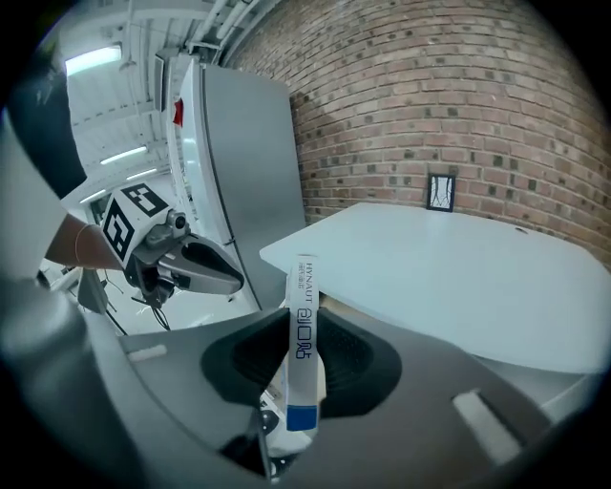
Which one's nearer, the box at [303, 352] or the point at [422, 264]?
the box at [303, 352]
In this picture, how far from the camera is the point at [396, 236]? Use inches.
13.6 inches
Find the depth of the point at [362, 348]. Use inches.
2.5 inches
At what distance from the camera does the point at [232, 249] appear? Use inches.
24.9 inches
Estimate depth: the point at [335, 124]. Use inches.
25.1 inches
